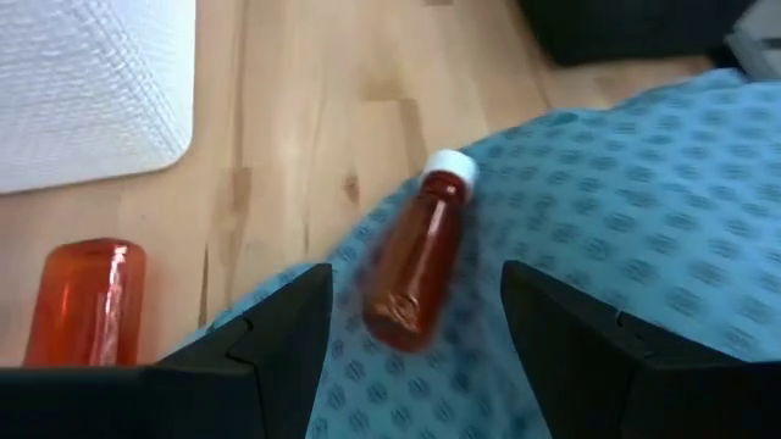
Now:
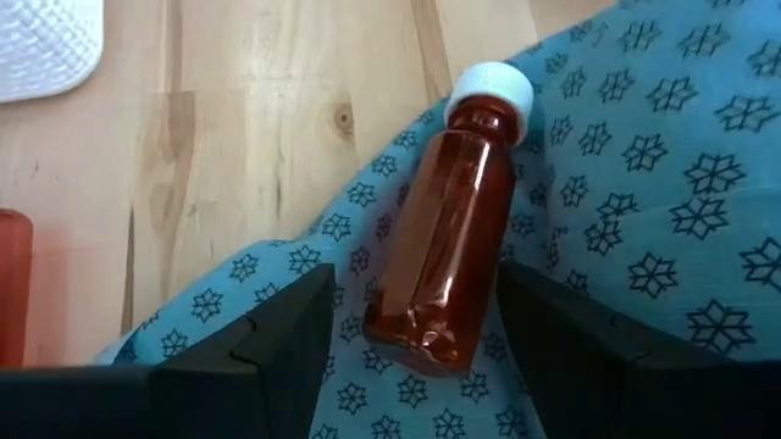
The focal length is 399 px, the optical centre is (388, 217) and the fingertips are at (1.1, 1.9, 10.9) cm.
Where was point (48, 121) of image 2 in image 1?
[154, 187]
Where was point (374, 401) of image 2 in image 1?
[369, 372]
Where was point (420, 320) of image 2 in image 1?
[398, 313]
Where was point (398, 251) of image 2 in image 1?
[385, 269]
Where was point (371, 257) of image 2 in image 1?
[368, 275]
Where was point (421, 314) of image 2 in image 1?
[400, 310]
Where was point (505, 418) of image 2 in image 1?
[456, 380]
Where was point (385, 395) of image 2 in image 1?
[376, 368]
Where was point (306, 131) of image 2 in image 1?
[326, 195]
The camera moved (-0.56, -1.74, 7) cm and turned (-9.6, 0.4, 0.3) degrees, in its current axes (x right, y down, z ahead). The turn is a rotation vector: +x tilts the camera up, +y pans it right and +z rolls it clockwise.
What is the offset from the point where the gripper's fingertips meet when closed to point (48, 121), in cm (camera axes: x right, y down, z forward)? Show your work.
Same point in image 1: (154, 187)
Lens distortion: small
Without the rotation = (154, 187) rotated by (9.6, -0.4, -0.3) degrees = (143, 119)
Parallax in x = 143 − 48 = 95 px
Pixels from centre = 143 − 388 = -245 px
Depth = (focal length × move right − pixels from centre × move ahead) ÷ parallax = (399 × (-0.56) − (-245) × 7) ÷ 95 = (-223.44 − (-1715)) ÷ 95 = 1491.56 ÷ 95 = 15.7 cm
Right of the camera ≈ -13.6 cm
Down from the camera ≈ -3.9 cm
From the fingertips = (right, down, depth) − fingertips = (-13.6, -3.9, 15.7) − (1.1, 1.9, 10.9) = (-14.7, -5.8, 4.8) cm
If I closed now, would that point be between the fingertips? no
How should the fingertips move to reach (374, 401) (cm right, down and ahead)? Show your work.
Same point in image 1: (369, 372)
Lens distortion: small
Without the rotation = (369, 372) rotated by (9.6, -0.4, -0.3) degrees = (368, 299)
Parallax in y = 299 − 401 = -102 px
Pixels from centre = 299 − 217 = 82 px
Depth = (focal length × move down − pixels from centre × move ahead) ÷ parallax = (399 × (-1.74) − 82 × 7) ÷ (-102) = (-694.26 − 574) ÷ (-102) = -1268.26 ÷ (-102) = 12.4 cm
Right of the camera = (x − centre x) × depth ÷ focal length = (374 − 388) × 12.4 ÷ 399 = -0.4 cm
Down from the camera = (y − centre y) × depth ÷ focal length = (401 − 217) × 12.4 ÷ 399 = 5.7 cm
From the fingertips = (right, down, depth) − fingertips = (-0.4, 5.7, 12.4) − (1.1, 1.9, 10.9) = (-1.5, 3.8, 1.5) cm
If I closed now, would that point be between the fingertips? no
